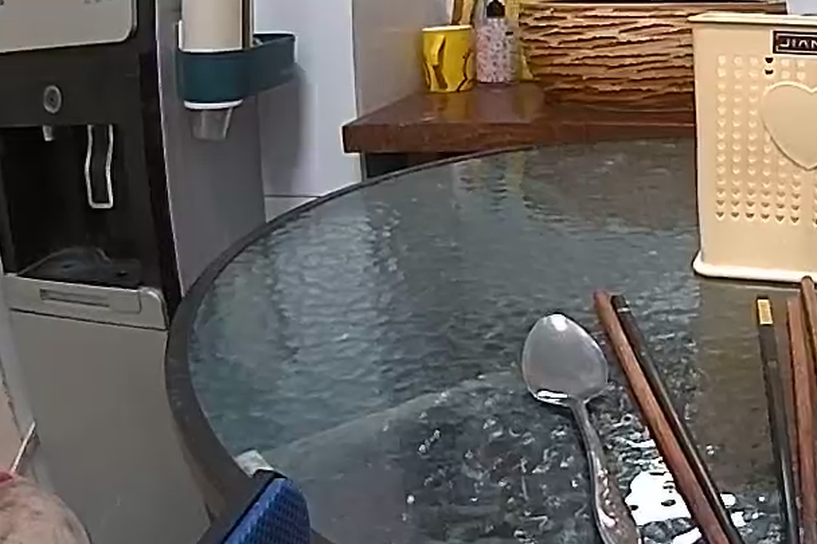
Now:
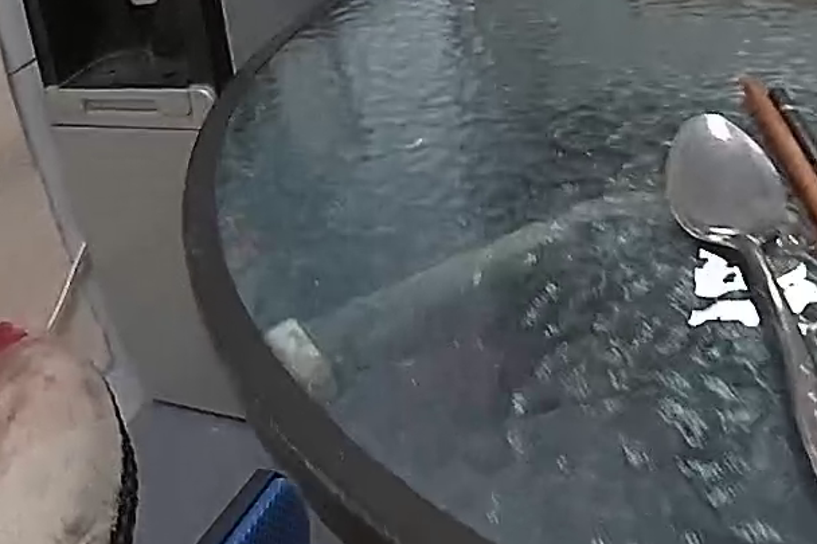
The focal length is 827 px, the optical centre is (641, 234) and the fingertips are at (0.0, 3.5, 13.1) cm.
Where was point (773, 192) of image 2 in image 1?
[596, 368]
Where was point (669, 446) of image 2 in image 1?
[509, 526]
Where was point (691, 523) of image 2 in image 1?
out of view
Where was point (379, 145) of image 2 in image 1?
[314, 338]
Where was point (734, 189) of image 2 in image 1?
[568, 366]
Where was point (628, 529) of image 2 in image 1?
out of view
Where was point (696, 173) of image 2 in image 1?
[542, 356]
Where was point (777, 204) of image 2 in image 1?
[599, 376]
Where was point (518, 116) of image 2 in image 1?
[421, 319]
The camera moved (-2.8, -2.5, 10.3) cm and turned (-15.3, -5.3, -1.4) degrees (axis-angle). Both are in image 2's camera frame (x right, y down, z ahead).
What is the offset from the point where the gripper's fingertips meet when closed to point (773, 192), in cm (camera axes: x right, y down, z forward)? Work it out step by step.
In image 1: (596, 368)
Lens distortion: small
Without the rotation = (596, 368) rotated by (15.3, 5.3, 1.4) degrees = (673, 145)
Disparity in x = 673 − 773 = -100 px
Pixels from centre = 673 − 641 = 32 px
Depth = (focal length × move right − pixels from centre × move ahead) ÷ disparity = (827 × (-2.8) − 32 × 10.3) ÷ (-100) = (-2315.6 − 329.6) ÷ (-100) = -2645.2 ÷ (-100) = 26.5 cm
Right of the camera = (x − centre x) × depth ÷ focal length = (773 − 641) × 26.5 ÷ 827 = 4.2 cm
Down from the camera = (y − centre y) × depth ÷ focal length = (192 − 234) × 26.5 ÷ 827 = -1.3 cm
Offset = (right, down, depth) − fingertips = (4.2, -1.3, 26.5) − (0.0, 3.5, 13.1) = (4.2, -4.8, 13.4) cm
Between the fingers? no
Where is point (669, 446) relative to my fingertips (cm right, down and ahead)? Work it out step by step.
In image 1: (509, 526)
Lens distortion: too large to triangulate
Depth ≈ 18.6 cm
Right of the camera = (x − centre x) × depth ÷ focal length = (669 − 641) × 18.6 ÷ 827 = 0.6 cm
Down from the camera = (y − centre y) × depth ÷ focal length = (446 − 234) × 18.6 ÷ 827 = 4.8 cm
Offset = (right, down, depth) − fingertips = (0.6, 4.8, 18.6) − (0.0, 3.5, 13.1) = (0.6, 1.3, 5.5) cm
Between the fingers? no
